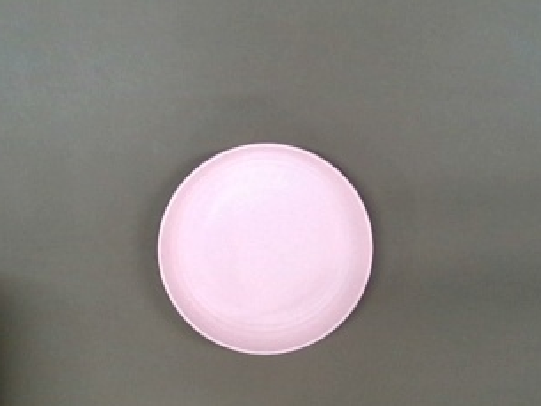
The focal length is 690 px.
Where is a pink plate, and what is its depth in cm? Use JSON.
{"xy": [263, 231], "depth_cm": 65.3}
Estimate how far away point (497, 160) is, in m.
0.650
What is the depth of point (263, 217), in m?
0.651
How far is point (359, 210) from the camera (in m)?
0.634
